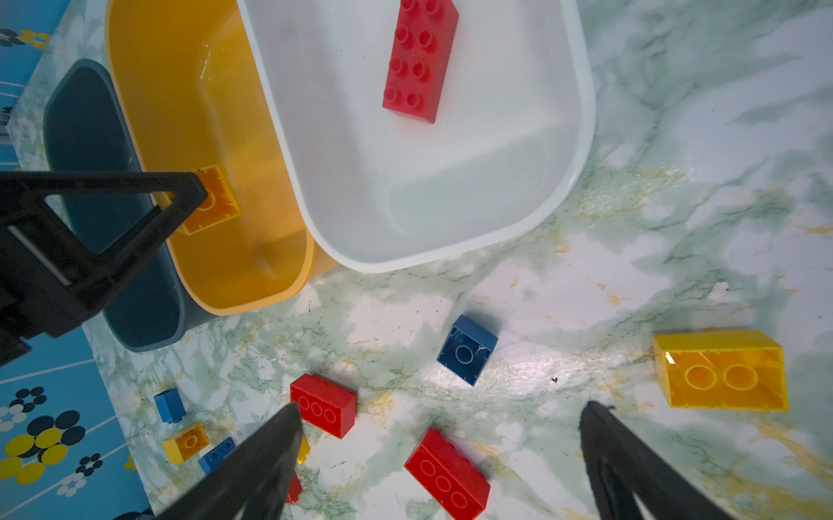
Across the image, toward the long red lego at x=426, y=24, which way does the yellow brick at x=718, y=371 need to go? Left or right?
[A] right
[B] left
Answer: [B] left
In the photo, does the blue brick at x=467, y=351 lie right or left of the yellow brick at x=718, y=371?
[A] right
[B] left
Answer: [B] left
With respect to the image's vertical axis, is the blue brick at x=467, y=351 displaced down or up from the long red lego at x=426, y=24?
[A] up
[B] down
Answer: [B] down
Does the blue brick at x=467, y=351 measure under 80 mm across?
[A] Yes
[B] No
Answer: [A] Yes
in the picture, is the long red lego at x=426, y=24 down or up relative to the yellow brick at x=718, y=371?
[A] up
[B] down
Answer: [A] up
